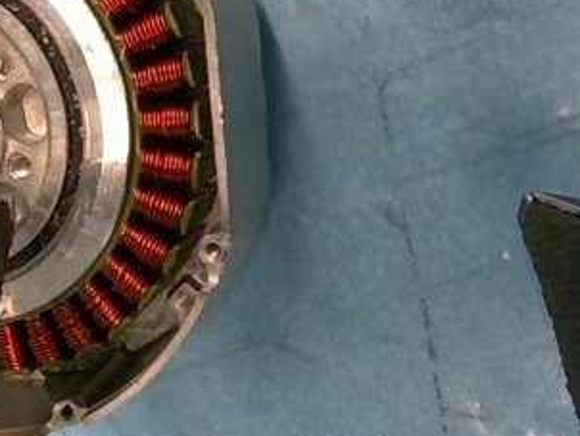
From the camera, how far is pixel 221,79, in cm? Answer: Pixel 221,79 sits 9.3 cm from the camera.
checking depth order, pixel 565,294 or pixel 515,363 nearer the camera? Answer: The nearer to the camera, of pixel 565,294 and pixel 515,363, is pixel 565,294.
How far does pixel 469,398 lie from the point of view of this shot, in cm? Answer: From where the picture was taken, pixel 469,398 is about 13.0 cm away.
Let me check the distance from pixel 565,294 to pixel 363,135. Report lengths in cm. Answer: The segment joining pixel 565,294 and pixel 363,135 has a length of 4.1 cm.
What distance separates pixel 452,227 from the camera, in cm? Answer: Pixel 452,227 sits 12.5 cm from the camera.
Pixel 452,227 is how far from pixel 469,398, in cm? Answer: Pixel 469,398 and pixel 452,227 are 2.9 cm apart.
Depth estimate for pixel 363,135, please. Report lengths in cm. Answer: The distance between the camera and pixel 363,135 comes out to 12.4 cm.
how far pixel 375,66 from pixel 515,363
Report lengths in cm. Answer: The distance from pixel 375,66 to pixel 515,363 is 5.3 cm.
